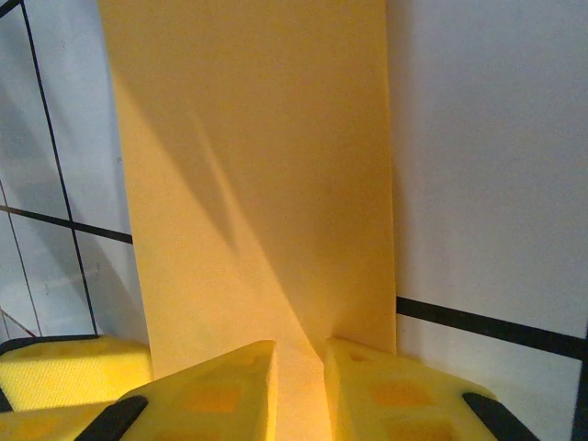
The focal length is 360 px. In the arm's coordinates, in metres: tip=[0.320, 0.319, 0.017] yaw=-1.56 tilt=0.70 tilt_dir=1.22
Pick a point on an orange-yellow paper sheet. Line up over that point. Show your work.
Orange-yellow paper sheet: pixel (252, 103)
Spot straight below the gripper: (308, 353)
Gap right in the image: about -0.014 m
Gap up in the image: about 0.063 m
Image right, in the arm's axes = (cos(yaw), sin(yaw)) = (cos(-1.56), sin(-1.56)) = (0.011, -1.000)
Image up, in the arm's axes = (-sin(yaw), cos(yaw)) = (1.000, 0.011)
Move = gap right * image right + gap up * image up = -0.014 * (0.011, -1.000) + 0.063 * (1.000, 0.011) = (0.063, 0.015) m
New position = tip + move = (0.320, 0.319) + (0.063, 0.015) = (0.383, 0.334) m
Distance to move = sqrt(0.063^2 + 0.015^2) = 0.065 m
Lined up already (within 0.02 m)? 0.065 >= 0.02, so no
